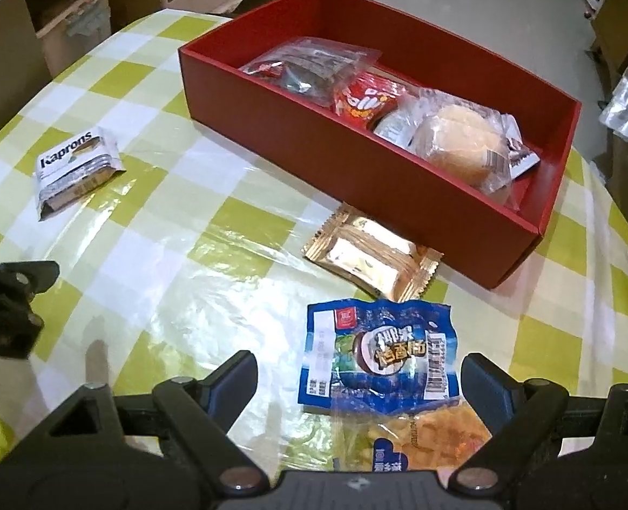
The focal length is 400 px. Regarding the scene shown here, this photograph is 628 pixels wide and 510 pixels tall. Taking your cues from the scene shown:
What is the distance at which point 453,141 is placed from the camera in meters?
0.25

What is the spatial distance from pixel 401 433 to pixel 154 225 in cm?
20.6

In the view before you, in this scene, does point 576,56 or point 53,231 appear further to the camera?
point 576,56

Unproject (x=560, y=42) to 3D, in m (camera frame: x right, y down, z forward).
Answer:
(0.812, -0.737, 1.033)

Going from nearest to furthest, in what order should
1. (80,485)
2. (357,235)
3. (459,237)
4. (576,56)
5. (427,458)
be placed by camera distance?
(80,485) → (427,458) → (459,237) → (357,235) → (576,56)

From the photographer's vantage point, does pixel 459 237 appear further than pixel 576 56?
No

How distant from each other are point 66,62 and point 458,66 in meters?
0.49

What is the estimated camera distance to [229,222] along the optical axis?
268 millimetres

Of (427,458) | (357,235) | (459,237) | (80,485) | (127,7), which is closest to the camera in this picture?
(80,485)

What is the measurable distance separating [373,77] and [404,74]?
6.0 centimetres

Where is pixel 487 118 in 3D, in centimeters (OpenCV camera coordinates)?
(12.2, -10.0, 25.8)

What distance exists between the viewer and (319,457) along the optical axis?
0.646 ft

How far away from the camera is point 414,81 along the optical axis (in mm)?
361

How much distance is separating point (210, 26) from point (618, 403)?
491mm

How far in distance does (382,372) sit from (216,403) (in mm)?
129

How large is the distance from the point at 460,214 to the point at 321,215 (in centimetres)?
9.7

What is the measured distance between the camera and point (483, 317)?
0.785 ft

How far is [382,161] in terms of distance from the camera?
225 millimetres

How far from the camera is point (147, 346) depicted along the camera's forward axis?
0.22 meters

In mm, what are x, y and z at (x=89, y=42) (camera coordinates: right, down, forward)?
(-331, -302, 452)

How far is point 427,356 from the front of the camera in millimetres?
211

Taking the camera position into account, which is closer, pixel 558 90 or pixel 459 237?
pixel 459 237

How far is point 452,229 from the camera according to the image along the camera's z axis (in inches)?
9.02
